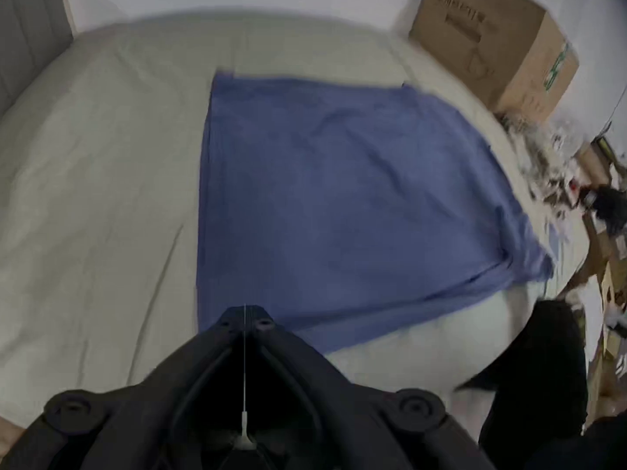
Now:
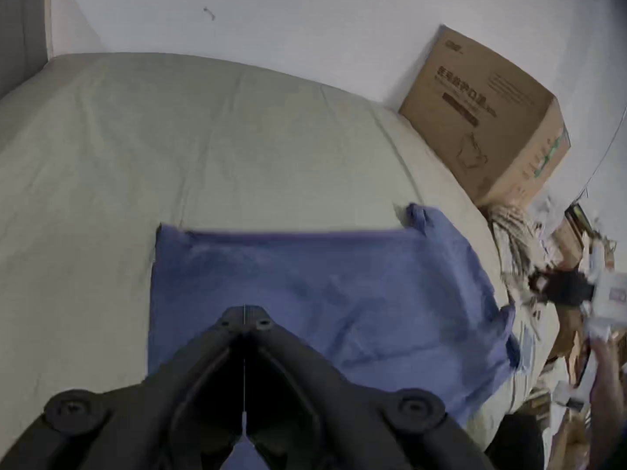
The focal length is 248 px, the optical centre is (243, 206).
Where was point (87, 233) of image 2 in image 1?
[150, 128]
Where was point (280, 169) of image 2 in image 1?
[296, 76]
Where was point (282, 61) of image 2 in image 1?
[288, 3]
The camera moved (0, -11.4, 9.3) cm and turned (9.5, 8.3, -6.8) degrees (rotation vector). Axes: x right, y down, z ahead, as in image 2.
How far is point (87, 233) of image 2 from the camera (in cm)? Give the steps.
In image 1: (150, 128)
Lens distortion: too large to triangulate
Depth ≈ 25.7 cm
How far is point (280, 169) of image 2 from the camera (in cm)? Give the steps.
In image 1: (296, 76)
Lens distortion: too large to triangulate
Depth ≈ 41.9 cm
